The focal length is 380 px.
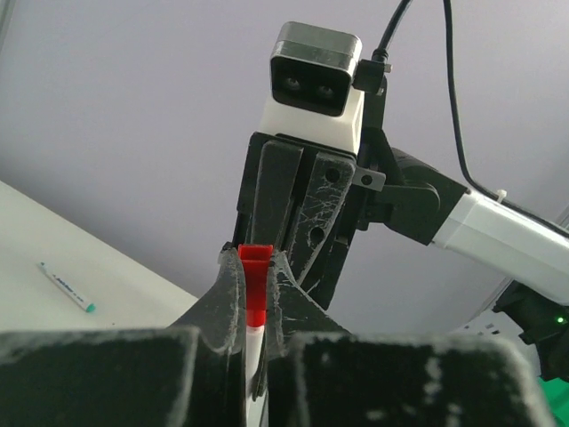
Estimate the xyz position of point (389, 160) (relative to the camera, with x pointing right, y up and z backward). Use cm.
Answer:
(7.9, 4.0, -29.2)

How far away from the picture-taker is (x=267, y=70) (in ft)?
2.111

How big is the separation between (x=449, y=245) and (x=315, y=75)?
207mm

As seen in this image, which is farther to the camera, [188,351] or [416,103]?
[416,103]

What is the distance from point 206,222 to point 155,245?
0.117 meters

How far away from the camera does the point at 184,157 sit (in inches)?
27.19

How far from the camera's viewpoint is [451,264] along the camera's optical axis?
70.9cm

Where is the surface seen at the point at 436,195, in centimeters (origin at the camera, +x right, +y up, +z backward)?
(11.5, 1.4, -29.7)

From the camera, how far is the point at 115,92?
26.28 inches

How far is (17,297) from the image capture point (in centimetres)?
47.4

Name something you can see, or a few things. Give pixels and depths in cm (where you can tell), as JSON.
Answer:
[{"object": "white barrel", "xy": [252, 342]}, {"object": "teal-ended pen", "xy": [67, 287], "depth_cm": 53.3}]

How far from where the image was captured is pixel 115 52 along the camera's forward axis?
2.128 feet

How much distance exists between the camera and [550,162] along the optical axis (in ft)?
2.131

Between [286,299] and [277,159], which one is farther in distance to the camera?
[277,159]

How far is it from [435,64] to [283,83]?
1.680 ft

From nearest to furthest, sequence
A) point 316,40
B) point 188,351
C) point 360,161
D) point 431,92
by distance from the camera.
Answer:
1. point 188,351
2. point 316,40
3. point 360,161
4. point 431,92

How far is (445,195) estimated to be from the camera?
30.7cm
